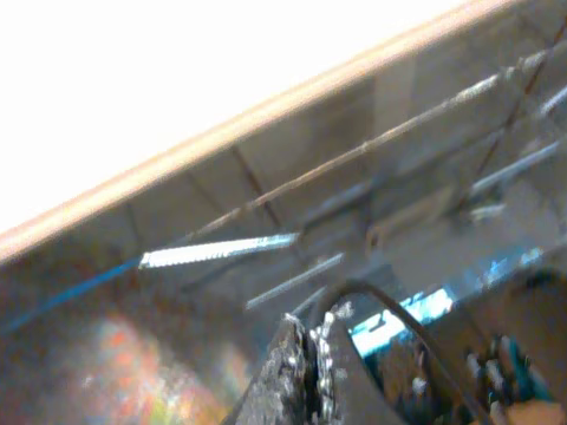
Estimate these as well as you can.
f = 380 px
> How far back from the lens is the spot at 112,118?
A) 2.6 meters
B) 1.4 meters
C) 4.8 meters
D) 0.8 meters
D
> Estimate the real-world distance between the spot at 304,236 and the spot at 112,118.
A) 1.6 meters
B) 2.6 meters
B
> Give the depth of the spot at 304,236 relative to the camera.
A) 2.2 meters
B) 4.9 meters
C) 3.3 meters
C
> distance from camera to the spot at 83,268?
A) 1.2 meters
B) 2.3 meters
B
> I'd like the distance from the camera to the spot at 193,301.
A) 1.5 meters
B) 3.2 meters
B
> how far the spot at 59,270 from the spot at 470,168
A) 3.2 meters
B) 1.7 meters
A
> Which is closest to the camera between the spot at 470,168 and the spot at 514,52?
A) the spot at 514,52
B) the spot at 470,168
A
